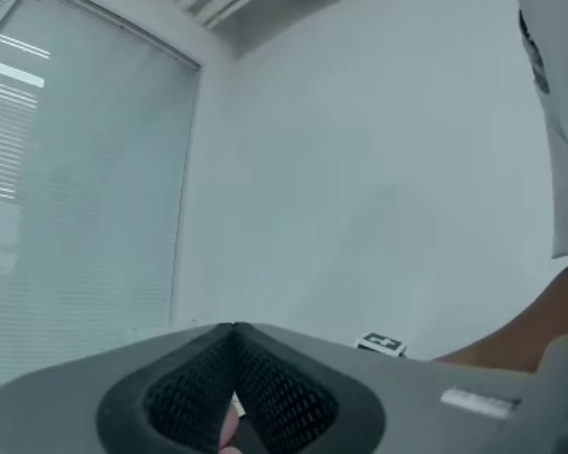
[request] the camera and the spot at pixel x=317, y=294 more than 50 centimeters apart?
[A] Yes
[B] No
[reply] A
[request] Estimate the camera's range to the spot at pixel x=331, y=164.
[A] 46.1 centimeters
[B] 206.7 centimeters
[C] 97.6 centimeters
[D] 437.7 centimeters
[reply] C
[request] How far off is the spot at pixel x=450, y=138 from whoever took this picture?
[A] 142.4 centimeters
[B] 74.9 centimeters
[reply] B
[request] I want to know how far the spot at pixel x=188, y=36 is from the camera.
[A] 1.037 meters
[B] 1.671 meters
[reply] A
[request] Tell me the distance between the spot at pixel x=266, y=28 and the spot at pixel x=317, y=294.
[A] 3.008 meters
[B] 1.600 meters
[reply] B
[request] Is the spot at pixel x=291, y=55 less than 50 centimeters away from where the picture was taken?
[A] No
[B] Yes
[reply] A
